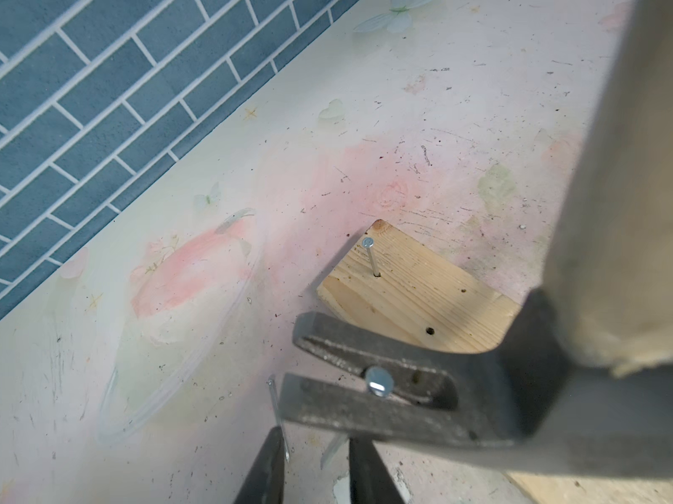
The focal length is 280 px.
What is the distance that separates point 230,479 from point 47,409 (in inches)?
9.71

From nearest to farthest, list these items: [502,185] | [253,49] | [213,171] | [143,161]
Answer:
[502,185], [213,171], [143,161], [253,49]

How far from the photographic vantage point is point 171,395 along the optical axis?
0.25 meters

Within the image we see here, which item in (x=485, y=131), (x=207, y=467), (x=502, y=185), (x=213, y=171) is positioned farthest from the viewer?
(x=213, y=171)

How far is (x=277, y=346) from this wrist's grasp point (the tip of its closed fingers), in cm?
16.5

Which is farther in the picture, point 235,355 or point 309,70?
point 309,70

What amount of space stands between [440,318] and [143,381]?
11.23 inches

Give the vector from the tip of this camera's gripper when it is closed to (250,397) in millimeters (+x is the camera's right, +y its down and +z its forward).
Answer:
(-68, 62, 140)

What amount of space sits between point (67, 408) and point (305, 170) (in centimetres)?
35.6

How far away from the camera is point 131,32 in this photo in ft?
1.12

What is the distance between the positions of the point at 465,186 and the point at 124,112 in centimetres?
43.2

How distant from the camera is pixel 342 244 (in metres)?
0.28

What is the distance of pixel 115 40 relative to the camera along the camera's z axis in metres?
0.33

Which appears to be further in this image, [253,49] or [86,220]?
[253,49]

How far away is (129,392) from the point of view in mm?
263

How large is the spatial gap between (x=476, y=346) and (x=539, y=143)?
0.665ft

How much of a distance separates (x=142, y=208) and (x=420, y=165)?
1.224ft

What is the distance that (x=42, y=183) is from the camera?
344 mm

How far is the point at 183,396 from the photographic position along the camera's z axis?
0.25m

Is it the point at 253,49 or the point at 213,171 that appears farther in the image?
the point at 253,49

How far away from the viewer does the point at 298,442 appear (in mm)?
207

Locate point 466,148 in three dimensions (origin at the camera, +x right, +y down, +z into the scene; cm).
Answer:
(12.5, -9.4, 29.4)

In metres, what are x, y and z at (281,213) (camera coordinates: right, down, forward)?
(-0.064, -0.038, 0.318)

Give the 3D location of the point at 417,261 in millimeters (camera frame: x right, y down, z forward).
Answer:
(58, 8, 210)

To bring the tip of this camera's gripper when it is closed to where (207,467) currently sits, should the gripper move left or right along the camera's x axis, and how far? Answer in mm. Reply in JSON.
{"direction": "left", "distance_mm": 99}

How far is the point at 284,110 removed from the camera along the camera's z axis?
1.322 ft

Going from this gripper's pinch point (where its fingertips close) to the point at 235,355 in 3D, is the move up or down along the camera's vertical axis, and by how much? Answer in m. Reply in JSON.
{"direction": "down", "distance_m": 0.035}
